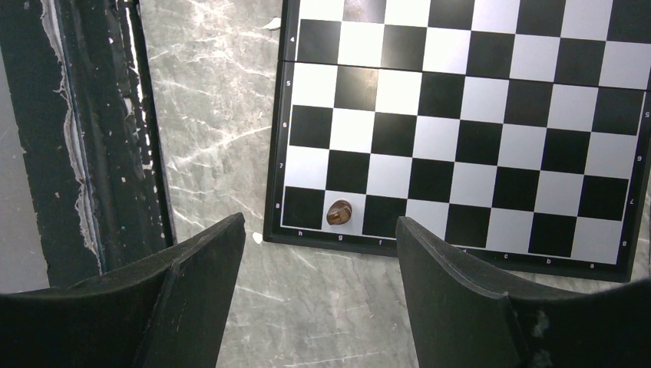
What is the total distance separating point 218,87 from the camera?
27.5 centimetres

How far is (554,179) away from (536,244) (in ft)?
0.164

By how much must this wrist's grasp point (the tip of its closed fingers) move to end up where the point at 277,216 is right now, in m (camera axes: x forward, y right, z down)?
(0.114, -0.037, 0.008)

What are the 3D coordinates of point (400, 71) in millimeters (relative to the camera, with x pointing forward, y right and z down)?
(247, 51, -82)

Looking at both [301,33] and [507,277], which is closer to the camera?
[507,277]

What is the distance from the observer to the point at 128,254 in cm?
29.2

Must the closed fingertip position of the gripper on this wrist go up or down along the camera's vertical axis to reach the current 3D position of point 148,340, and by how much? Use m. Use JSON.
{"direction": "down", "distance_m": 0.017}

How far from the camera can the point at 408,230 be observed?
0.122 meters

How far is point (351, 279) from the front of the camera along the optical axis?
0.915 feet

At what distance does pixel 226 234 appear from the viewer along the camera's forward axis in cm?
12.4

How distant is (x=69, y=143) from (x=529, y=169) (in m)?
0.376

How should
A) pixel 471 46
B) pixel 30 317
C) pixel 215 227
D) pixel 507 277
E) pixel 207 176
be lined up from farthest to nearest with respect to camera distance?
pixel 207 176 → pixel 471 46 → pixel 215 227 → pixel 507 277 → pixel 30 317

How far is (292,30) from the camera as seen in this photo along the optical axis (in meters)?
0.251

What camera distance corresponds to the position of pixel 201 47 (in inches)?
10.79

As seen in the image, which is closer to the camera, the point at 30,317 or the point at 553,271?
the point at 30,317

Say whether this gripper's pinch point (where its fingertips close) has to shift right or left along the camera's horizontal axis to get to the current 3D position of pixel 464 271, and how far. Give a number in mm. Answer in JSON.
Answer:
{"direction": "right", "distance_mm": 39}

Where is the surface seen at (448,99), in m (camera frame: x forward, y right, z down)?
(0.246, 0.087, -0.062)

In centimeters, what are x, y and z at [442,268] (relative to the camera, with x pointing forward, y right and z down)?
(8.5, 2.8, 2.2)

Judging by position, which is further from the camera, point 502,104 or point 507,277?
point 502,104

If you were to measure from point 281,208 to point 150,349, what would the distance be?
189 mm

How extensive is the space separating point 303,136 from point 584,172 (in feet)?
0.689

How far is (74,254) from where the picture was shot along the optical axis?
0.292 m

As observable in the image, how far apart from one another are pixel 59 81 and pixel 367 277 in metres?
0.310

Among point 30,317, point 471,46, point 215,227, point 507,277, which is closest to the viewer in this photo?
point 30,317

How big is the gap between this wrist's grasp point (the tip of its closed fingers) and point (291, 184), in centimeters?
11.5

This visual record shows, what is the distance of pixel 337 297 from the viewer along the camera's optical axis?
0.281m

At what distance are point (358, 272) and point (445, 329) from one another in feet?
0.655
